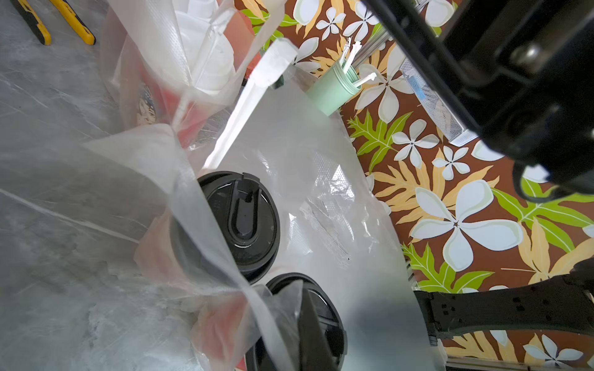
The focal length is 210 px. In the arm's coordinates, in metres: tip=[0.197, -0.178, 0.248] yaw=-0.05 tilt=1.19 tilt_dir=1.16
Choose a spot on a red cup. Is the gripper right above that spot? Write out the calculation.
Red cup: pixel (151, 105)
Where the gripper would land: (161, 320)
Error right in the image ≈ -0.092 m
Error up in the image ≈ 0.170 m
Image right, in the arm's axes = (cos(yaw), sin(yaw)) = (cos(-0.05), sin(-0.05)) = (0.999, -0.050)
Image up, in the arm's axes = (-sin(yaw), cos(yaw)) = (0.050, 0.999)
Move = error right × image right + error up × image up = -0.092 × (0.999, -0.050) + 0.170 × (0.050, 0.999) = (-0.083, 0.174) m
Target = tip + move = (0.197, -0.178) + (-0.083, 0.174) = (0.114, -0.004) m
Length of the move = √((-0.083)² + 0.174²) = 0.193 m
Lined up (within 0.02 m)? 0.193 ≥ 0.02, so no
